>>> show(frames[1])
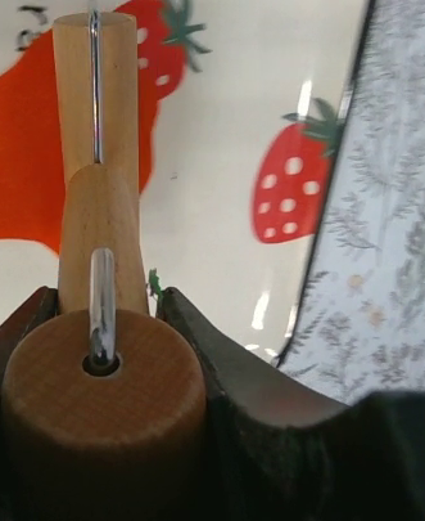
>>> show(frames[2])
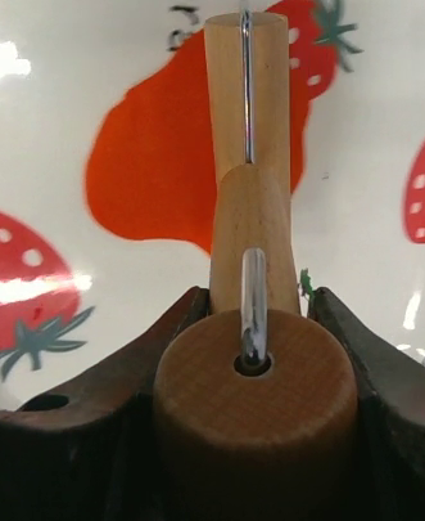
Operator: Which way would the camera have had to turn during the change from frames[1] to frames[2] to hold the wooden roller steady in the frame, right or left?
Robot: right
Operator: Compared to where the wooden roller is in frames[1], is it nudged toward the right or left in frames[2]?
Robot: right
